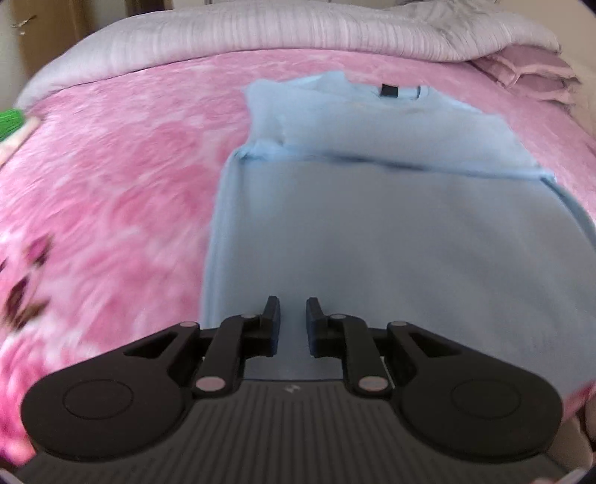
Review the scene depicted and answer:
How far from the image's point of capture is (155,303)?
0.546ft

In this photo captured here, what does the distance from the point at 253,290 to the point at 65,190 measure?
27.3 centimetres

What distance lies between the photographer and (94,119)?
381mm

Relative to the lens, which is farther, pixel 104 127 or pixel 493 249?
pixel 104 127

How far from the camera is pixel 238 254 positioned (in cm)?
18.9

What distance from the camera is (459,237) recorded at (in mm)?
196

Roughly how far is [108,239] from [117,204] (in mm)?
47

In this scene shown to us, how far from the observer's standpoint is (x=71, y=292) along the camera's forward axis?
0.537 feet

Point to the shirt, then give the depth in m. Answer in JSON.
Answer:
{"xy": [391, 231], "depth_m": 0.200}

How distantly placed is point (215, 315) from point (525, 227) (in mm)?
285

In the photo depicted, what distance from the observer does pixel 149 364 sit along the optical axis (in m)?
0.06

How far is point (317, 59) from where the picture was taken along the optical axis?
52.5 cm

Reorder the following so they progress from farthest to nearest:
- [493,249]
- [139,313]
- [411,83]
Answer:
[411,83] > [493,249] > [139,313]

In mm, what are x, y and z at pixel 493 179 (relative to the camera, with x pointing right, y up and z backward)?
(224, 70, -250)

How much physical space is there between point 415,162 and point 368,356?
9.12 inches

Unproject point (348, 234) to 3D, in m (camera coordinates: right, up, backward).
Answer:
(0.040, 0.005, -0.198)

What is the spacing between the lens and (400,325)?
0.306 ft

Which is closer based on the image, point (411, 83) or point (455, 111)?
point (455, 111)
